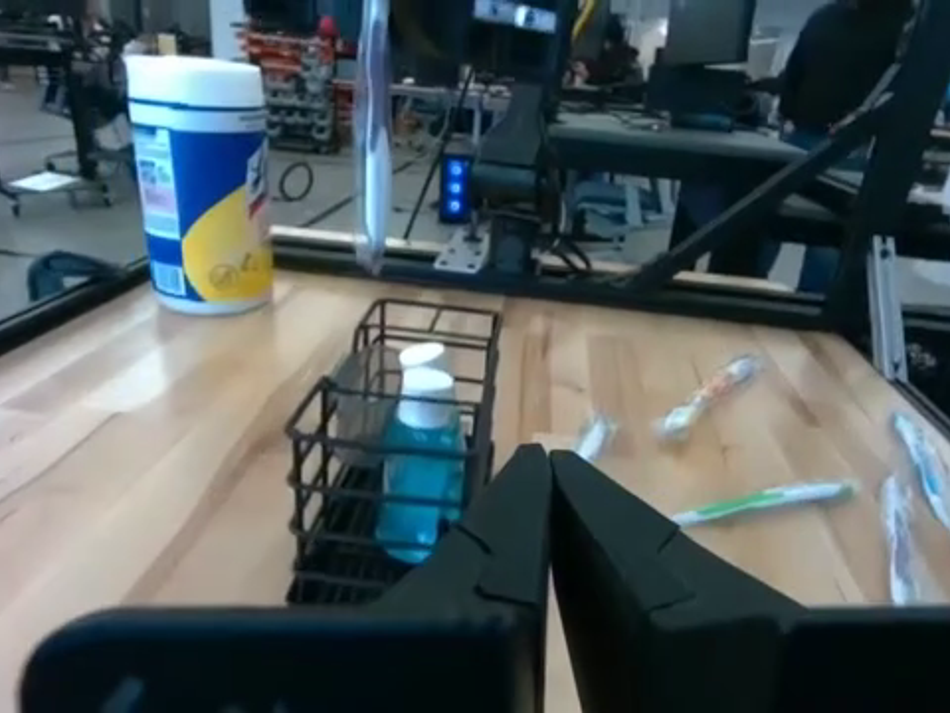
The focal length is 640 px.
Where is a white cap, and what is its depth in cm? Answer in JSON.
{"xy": [428, 383], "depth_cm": 28.6}
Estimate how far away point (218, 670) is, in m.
0.036
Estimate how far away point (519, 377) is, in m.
0.532
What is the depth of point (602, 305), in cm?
70.4
